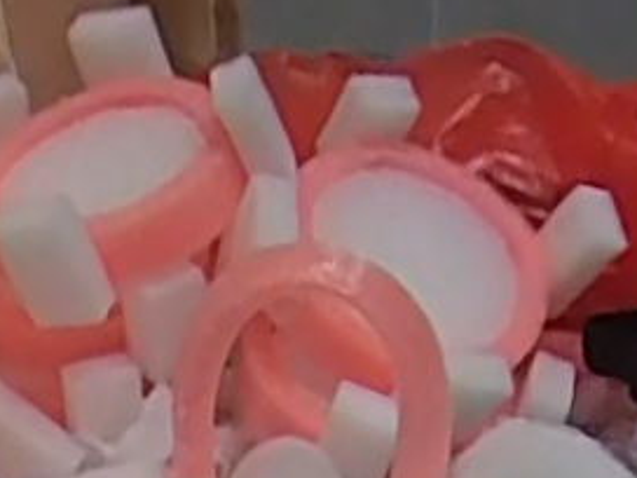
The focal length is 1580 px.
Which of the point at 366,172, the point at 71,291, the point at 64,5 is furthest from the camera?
the point at 64,5

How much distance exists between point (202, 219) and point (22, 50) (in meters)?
0.28

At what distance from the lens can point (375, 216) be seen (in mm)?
556

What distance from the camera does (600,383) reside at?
0.57 m

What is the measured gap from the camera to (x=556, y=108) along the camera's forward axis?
60.8 centimetres

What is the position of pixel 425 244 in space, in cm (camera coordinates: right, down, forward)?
(3.7, 0.2, 55.5)

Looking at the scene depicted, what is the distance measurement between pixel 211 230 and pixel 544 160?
14.3cm

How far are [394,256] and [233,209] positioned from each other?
59 millimetres

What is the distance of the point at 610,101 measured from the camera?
0.59m

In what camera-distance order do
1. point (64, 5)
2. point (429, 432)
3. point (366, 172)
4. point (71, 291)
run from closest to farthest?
point (429, 432)
point (71, 291)
point (366, 172)
point (64, 5)

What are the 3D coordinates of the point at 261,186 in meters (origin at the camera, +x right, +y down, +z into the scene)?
(-0.019, -0.017, 0.523)

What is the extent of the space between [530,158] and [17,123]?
0.20m

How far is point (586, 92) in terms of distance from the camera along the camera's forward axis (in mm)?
598

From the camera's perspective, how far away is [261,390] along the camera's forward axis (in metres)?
0.54

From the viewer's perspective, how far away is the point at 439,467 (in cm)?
46.4

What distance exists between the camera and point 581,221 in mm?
566

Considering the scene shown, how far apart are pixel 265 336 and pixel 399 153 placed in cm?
8.5

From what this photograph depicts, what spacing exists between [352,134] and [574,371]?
0.12 m

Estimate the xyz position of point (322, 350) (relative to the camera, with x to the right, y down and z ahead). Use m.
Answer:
(0.001, 0.037, 0.530)

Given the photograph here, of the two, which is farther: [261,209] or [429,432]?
[261,209]

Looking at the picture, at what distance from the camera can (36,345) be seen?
56.0 centimetres

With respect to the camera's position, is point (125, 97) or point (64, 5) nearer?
point (125, 97)

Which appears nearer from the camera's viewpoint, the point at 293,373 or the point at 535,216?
the point at 293,373
